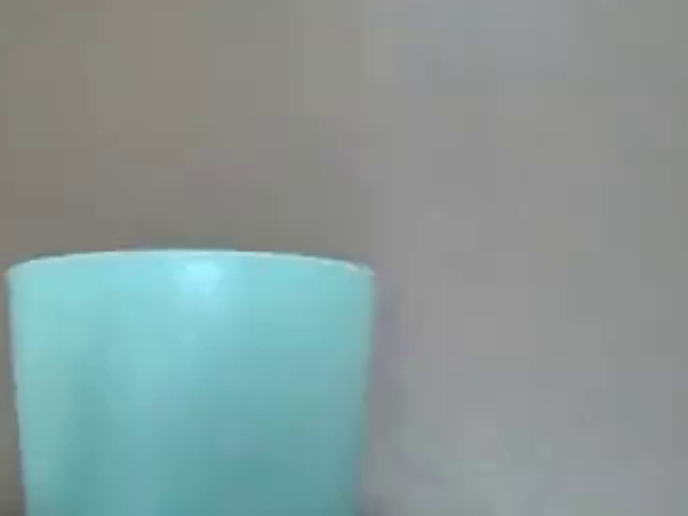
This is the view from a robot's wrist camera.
Relative to the camera, the green IKEA cup at x=185, y=493 sits at a depth of 0.134 m.
Point x=299, y=454 lies at a distance from the green IKEA cup at x=185, y=493 of about 0.021 m.
Behind point x=299, y=454, at a greater camera distance, sits point x=661, y=164, by 0.078 m.
Looking through the camera, point x=396, y=44 is about 0.225 m away.
Point x=579, y=31 appears at a camera distance of 0.229 m.
The camera is separated from point x=478, y=7 by 0.229 m.
The Euclidean distance from point x=478, y=7 to point x=579, y=31 measures 0.027 m.
From the lens, point x=7, y=5 is about 0.222 m away.
